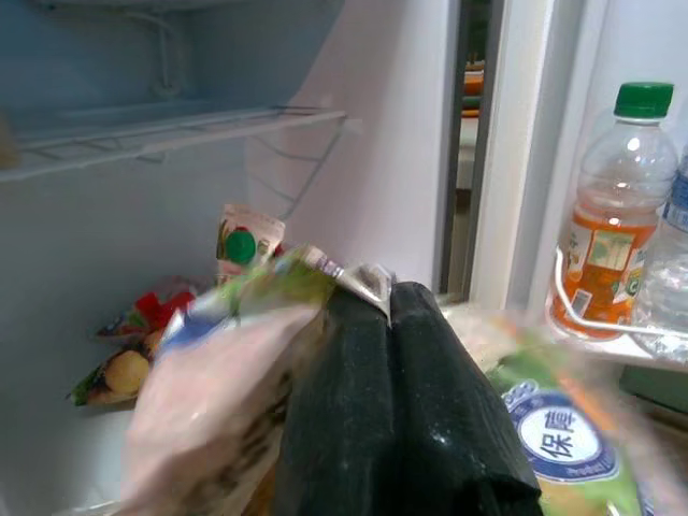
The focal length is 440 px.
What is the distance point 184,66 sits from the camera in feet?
1.72

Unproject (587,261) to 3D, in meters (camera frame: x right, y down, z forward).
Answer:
(0.167, 0.002, 0.304)

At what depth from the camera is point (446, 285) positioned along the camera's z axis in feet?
1.32

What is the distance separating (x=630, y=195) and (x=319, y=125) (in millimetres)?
274

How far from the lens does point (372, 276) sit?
9.2 centimetres

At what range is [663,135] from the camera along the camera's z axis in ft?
0.90

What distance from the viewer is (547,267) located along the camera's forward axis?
30.1 cm

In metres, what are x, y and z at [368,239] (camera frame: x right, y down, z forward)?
(0.020, -0.020, 0.441)

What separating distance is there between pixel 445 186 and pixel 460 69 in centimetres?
9.1

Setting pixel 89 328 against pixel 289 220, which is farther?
pixel 289 220

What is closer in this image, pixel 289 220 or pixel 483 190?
pixel 483 190

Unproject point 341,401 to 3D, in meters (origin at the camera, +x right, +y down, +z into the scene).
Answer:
(-0.001, 0.020, 0.061)

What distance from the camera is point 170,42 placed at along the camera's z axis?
50.3 centimetres

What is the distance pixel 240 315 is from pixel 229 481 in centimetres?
3.5

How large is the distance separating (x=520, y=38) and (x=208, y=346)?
28.3cm

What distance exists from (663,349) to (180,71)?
0.56m

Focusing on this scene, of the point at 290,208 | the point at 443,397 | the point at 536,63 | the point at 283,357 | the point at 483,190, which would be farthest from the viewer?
the point at 290,208

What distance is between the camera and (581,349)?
0.32 meters

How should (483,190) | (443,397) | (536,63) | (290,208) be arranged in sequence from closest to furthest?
(443,397) → (536,63) → (483,190) → (290,208)

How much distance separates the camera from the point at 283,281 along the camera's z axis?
0.10 meters

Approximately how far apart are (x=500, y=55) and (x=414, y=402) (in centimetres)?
30.0

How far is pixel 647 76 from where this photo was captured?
0.29m

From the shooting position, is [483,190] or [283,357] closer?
[283,357]
